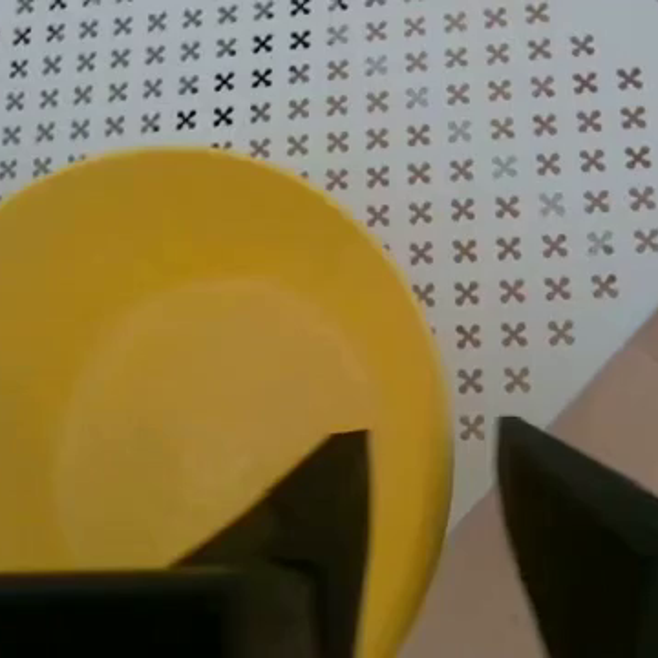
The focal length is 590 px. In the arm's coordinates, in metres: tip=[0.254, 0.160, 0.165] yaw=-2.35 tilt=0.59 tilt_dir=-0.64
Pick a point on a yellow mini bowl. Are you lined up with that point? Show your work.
Yellow mini bowl: at (130, 421)
Where the gripper would land: (427, 438)
Error right in the picture ≈ -0.069 m
Error up in the picture ≈ 0.006 m
Picture right, in the arm's axes = (cos(yaw), sin(yaw)) = (cos(-2.35), sin(-2.35)) = (-0.703, -0.711)
Picture up, in the arm's axes = (-sin(yaw), cos(yaw)) = (0.711, -0.703)
Move = error right * picture right + error up * picture up = -0.069 * (-0.703, -0.711) + 0.006 * (0.711, -0.703) = (0.053, 0.045) m
New position = tip + move = (0.254, 0.160) + (0.053, 0.045) = (0.307, 0.205) m
Length of the move = sqrt(0.053^2 + 0.045^2) = 0.070 m
Lined up (within 0.02 m)? 0.070 >= 0.02, so no
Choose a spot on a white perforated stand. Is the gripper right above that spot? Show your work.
White perforated stand: at (514, 165)
Where the gripper would land: (427, 438)
Error right in the picture ≈ 0.024 m
Error up in the picture ≈ 0.072 m
Picture right, in the arm's axes = (cos(yaw), sin(yaw)) = (cos(-2.35), sin(-2.35)) = (-0.703, -0.711)
Picture up, in the arm's axes = (-sin(yaw), cos(yaw)) = (0.711, -0.703)
Move = error right * picture right + error up * picture up = 0.024 * (-0.703, -0.711) + 0.072 * (0.711, -0.703) = (0.034, -0.068) m
New position = tip + move = (0.254, 0.160) + (0.034, -0.068) = (0.288, 0.092) m
Length of the move = sqrt(0.034^2 + (-0.068)^2) = 0.076 m
Lined up (within 0.02 m)? 0.076 >= 0.02, so no
